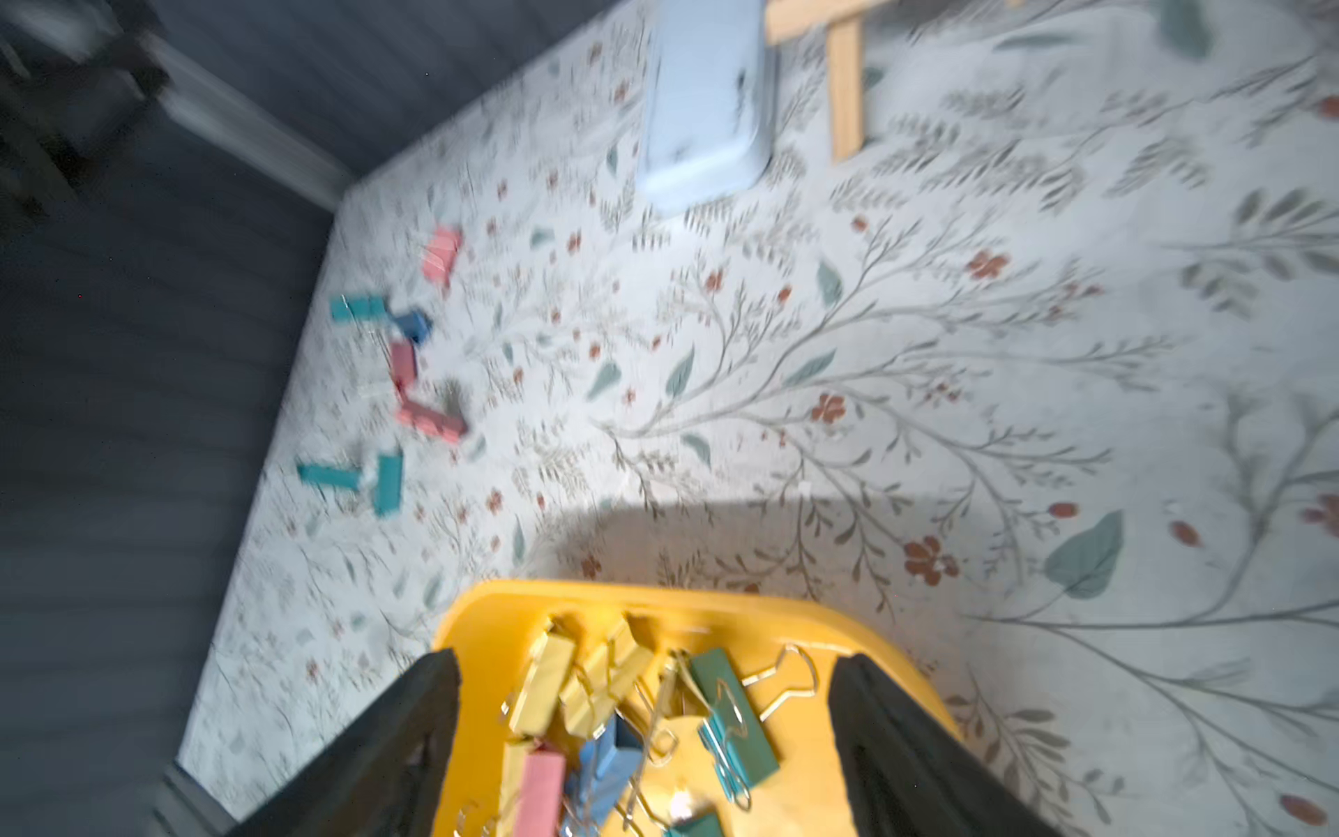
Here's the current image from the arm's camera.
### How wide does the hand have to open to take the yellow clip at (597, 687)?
about 1.0 inches

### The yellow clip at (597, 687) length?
about 2.2 inches

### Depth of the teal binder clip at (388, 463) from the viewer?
about 16.9 inches

